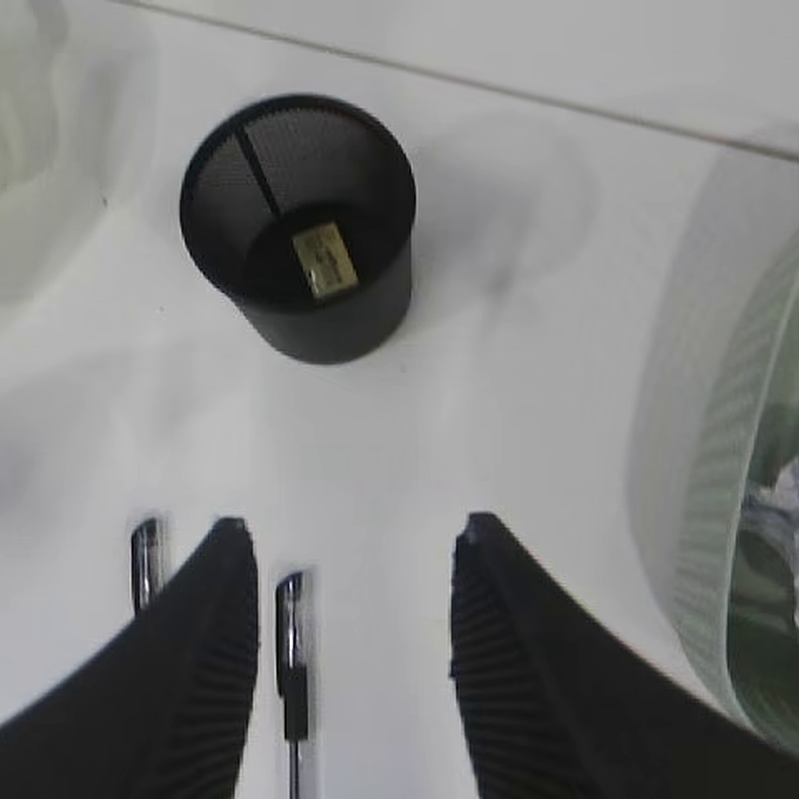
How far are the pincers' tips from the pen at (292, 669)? approximately 24.5 centimeters
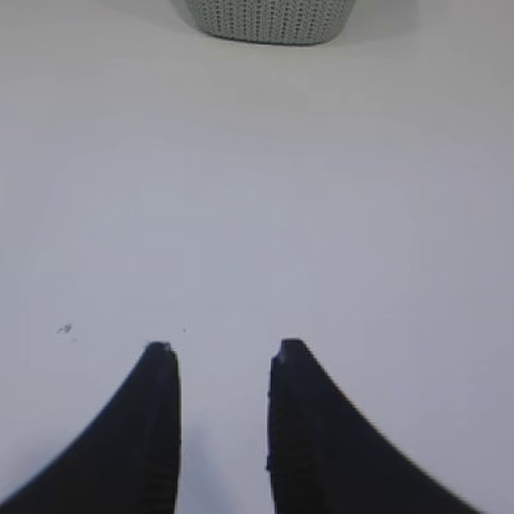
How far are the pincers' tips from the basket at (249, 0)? approximately 40.0 centimeters
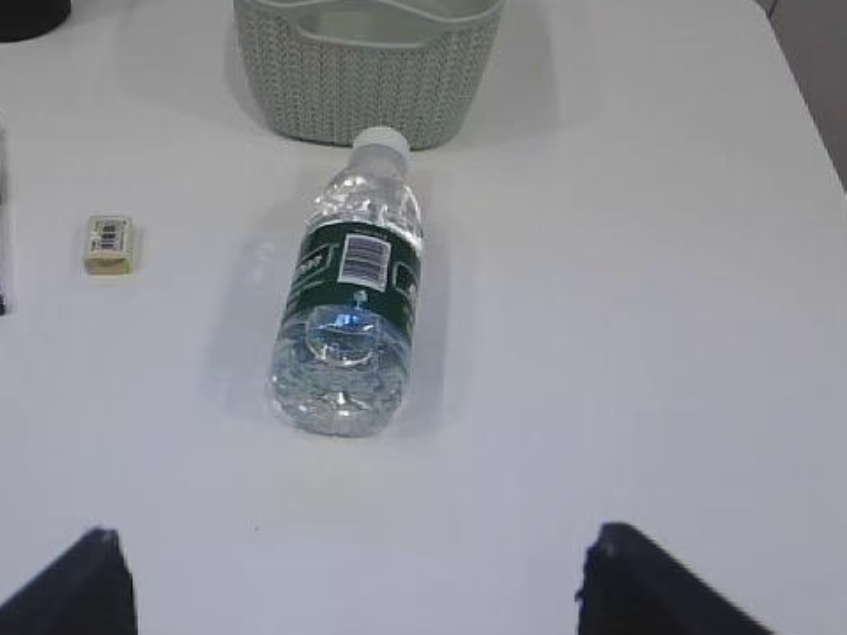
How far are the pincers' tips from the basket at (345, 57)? approximately 39.1 centimeters
